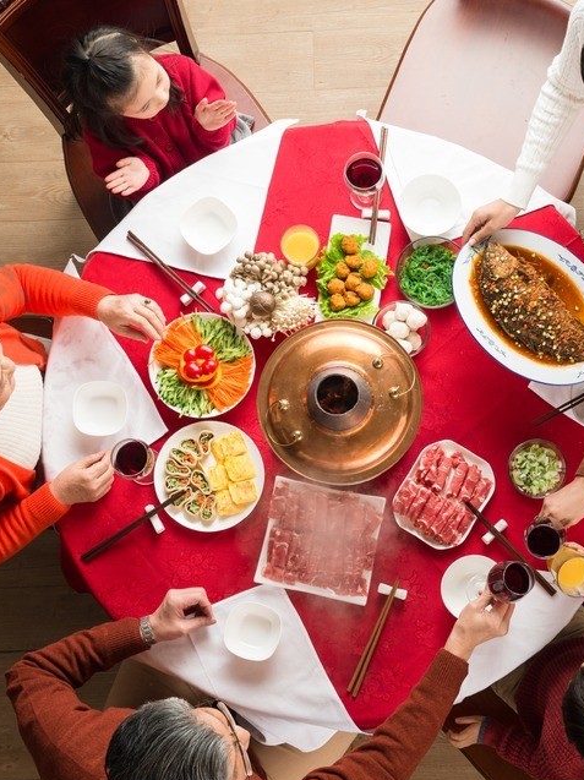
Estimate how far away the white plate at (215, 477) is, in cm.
180.9
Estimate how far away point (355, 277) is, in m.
1.84
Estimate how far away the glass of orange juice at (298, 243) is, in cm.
189.0
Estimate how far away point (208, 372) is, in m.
1.83
